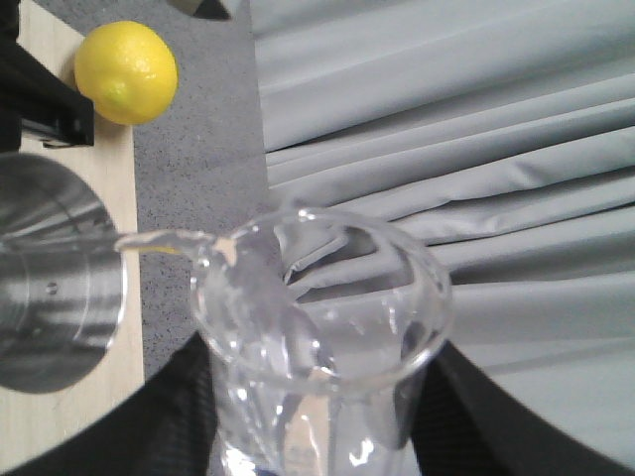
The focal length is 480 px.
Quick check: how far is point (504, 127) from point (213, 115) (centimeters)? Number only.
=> 36.7
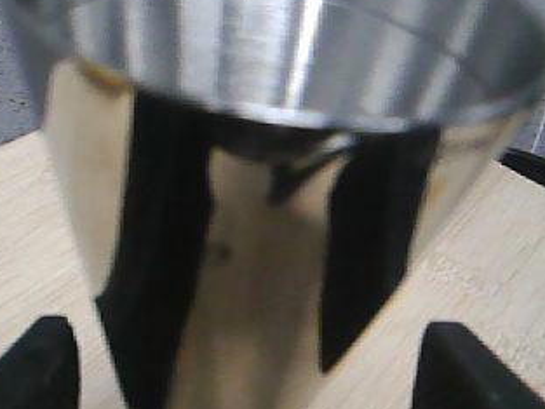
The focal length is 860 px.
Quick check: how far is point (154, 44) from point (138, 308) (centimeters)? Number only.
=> 2.7
